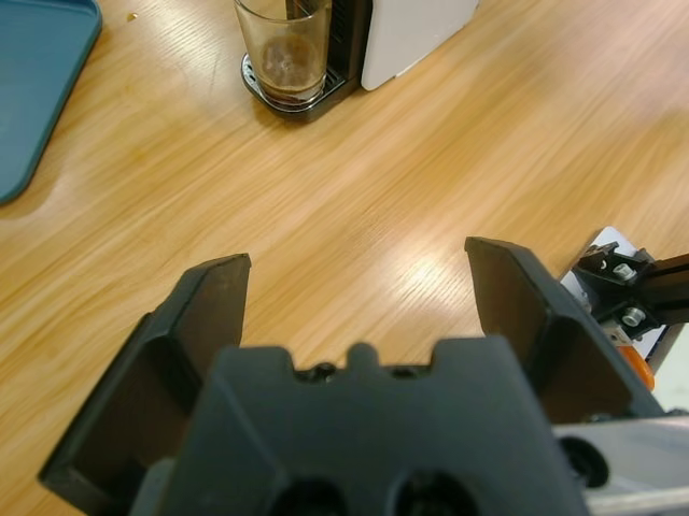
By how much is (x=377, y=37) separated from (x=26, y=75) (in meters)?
0.34

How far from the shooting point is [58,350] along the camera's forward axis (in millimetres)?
255

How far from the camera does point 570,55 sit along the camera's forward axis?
389mm

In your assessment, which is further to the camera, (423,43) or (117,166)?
(423,43)

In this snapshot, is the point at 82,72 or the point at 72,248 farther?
the point at 82,72

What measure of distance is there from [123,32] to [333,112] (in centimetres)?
23.1

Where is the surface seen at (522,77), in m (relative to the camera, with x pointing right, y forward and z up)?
(0.200, 0.372, 0.235)

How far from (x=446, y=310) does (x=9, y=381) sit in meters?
0.37

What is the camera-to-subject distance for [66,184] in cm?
28.1

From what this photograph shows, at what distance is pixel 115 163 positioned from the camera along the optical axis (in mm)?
291

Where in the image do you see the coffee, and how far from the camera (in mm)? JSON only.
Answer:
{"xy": [287, 67], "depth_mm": 257}

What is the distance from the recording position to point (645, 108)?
0.39 meters

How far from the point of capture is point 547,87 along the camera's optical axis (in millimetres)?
373

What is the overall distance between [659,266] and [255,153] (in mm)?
387

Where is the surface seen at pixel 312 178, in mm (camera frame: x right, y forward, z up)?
(-38, 313, 98)

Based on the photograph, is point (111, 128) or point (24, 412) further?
point (111, 128)

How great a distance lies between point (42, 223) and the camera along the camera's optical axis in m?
0.27

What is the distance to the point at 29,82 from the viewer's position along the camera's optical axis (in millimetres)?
291
